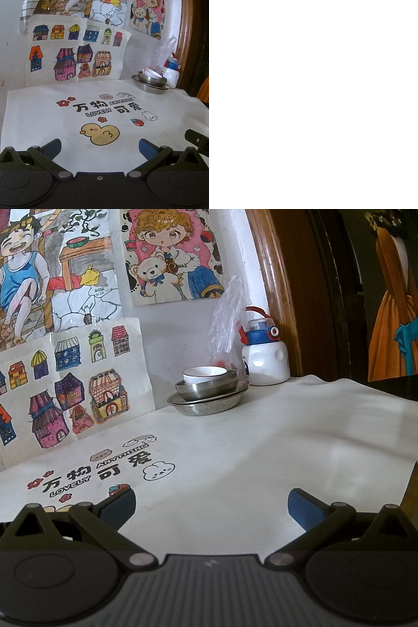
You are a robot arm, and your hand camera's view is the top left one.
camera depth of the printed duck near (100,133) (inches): 8
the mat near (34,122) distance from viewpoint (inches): 8
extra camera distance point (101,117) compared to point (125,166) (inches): 4
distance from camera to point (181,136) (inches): 9
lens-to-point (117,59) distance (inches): 19
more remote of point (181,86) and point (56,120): point (181,86)
